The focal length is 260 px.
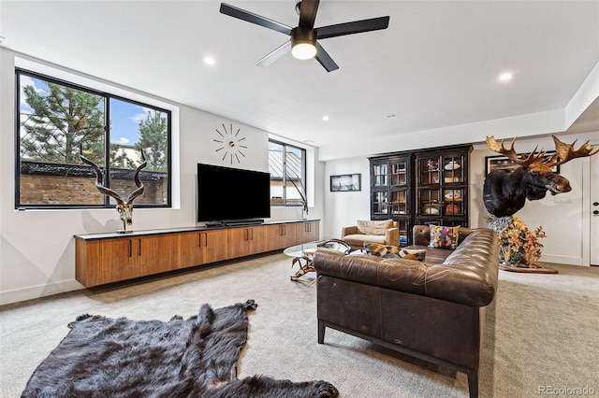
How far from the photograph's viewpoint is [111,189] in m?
3.83

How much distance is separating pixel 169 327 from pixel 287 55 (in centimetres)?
297

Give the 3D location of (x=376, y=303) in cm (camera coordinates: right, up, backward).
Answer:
(52, -70, -174)

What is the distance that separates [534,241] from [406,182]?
2.44 meters

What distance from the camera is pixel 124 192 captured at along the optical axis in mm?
3943

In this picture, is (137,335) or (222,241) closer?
(137,335)

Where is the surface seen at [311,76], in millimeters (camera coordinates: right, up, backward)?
(152, 1600, -3396)

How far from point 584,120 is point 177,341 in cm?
601

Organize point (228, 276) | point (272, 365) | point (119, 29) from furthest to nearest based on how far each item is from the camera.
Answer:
point (228, 276) > point (119, 29) > point (272, 365)

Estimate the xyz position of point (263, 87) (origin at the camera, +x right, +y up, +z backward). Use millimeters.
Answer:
(-517, 1604, -3746)

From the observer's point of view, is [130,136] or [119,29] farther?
[130,136]

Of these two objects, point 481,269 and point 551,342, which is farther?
point 551,342

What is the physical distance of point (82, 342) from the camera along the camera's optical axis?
6.63 ft

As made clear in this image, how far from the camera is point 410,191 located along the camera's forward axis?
587 centimetres

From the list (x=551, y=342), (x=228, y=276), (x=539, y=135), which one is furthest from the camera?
(x=539, y=135)

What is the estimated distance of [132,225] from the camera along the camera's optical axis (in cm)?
384

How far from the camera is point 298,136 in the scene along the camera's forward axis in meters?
6.48

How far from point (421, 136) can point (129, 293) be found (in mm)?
6029

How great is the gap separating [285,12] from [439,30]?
1460mm

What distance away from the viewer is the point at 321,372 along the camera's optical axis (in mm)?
1688

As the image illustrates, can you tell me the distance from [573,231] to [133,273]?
7.23m

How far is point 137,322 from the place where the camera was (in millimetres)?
2352

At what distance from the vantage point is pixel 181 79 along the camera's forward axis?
3.56 metres
